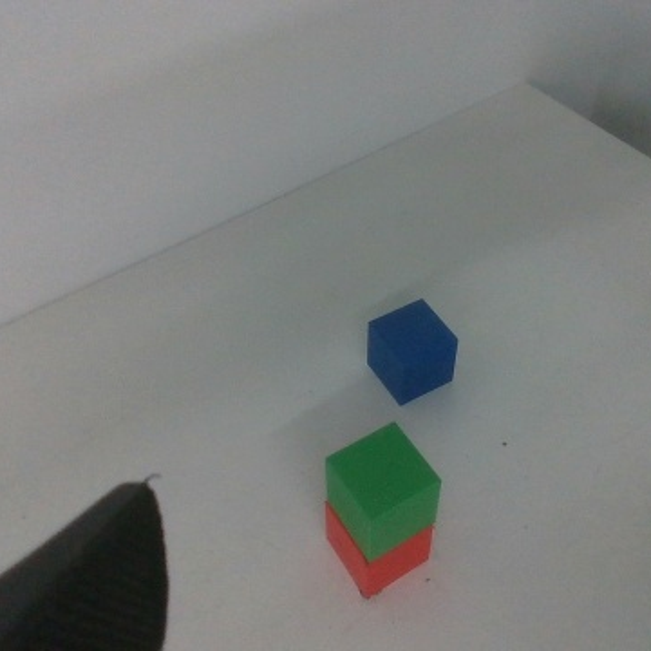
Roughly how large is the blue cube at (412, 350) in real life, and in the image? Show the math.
Actual span: about 6.6 cm
Opposite edges: (393, 312), (431, 389)
Apparent span = sqrt((431 - 393)^2 + (389 - 312)^2) = 86 px
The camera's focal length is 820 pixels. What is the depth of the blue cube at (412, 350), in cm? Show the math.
Distance = focal length * actual span / apparent span = 820 * 6.6 / 86 = 62.9 cm
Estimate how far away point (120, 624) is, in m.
0.100
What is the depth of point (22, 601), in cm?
8.3
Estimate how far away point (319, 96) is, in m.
0.752
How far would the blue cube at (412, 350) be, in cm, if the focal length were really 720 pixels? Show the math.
Distance = focal length * actual span / apparent span = 720 * 6.6 / 86 = 55.3 cm
